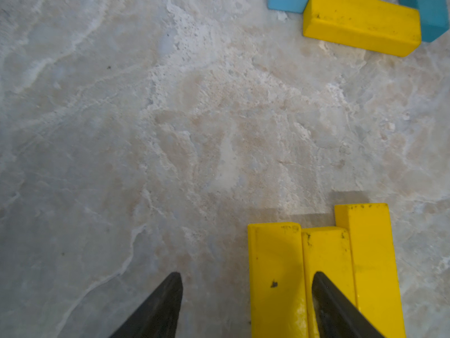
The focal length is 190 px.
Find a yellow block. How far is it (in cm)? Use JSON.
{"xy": [274, 240], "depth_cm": 10.7}
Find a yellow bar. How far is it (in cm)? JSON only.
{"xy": [364, 218], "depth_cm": 11.8}
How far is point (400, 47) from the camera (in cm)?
14.8
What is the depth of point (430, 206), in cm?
14.4
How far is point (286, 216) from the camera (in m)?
0.125
